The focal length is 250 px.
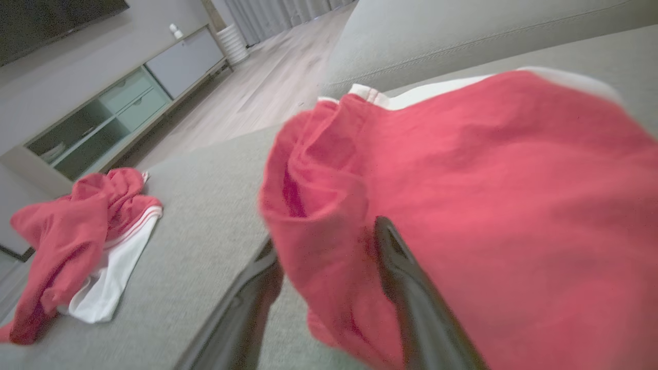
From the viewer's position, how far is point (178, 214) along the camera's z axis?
273 mm

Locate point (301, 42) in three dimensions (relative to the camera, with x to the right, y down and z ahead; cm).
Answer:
(-27.9, -163.1, 249.9)

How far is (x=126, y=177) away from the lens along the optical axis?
0.369 meters

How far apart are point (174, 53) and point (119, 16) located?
1.860 feet

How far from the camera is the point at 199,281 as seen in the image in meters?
0.188

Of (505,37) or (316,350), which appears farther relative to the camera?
(505,37)

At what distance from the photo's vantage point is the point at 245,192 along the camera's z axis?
244 millimetres

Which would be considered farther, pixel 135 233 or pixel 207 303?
pixel 135 233

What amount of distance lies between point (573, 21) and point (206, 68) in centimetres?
284.4

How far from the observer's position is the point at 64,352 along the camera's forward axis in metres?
0.206

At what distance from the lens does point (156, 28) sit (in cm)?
236.7

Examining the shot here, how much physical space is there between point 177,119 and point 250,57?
4.177 feet

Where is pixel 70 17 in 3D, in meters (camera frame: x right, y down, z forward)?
(-1.857, -1.353, 1.671)

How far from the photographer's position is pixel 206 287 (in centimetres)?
18.1

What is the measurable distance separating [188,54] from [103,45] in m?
0.640

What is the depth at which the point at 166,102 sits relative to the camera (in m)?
2.074

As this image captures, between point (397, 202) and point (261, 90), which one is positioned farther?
point (261, 90)
